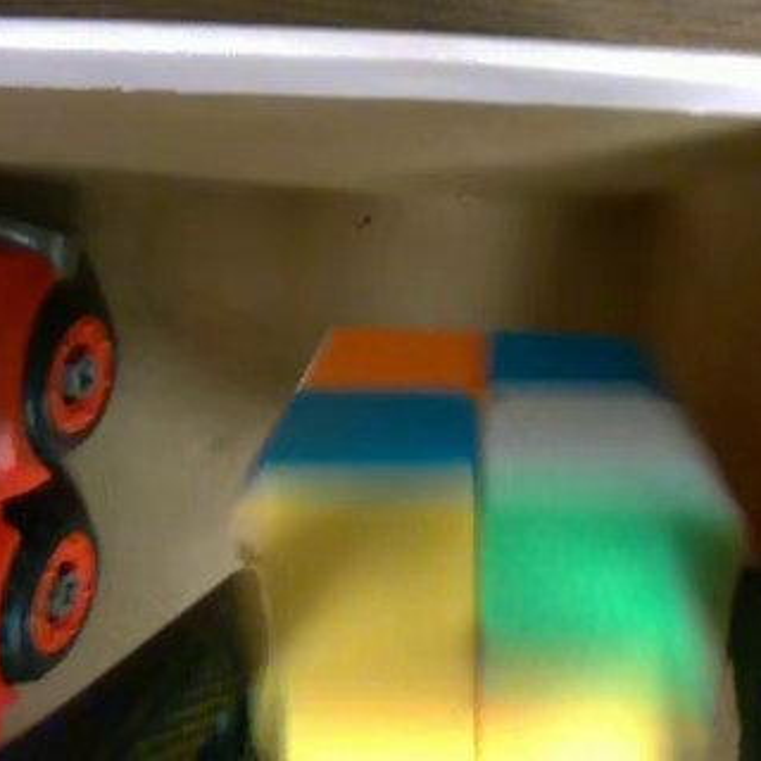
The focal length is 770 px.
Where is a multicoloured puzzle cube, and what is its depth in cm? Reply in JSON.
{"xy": [488, 514], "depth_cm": 7.3}
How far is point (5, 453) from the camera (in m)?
0.132
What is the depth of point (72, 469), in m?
0.166
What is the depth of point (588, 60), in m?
0.070
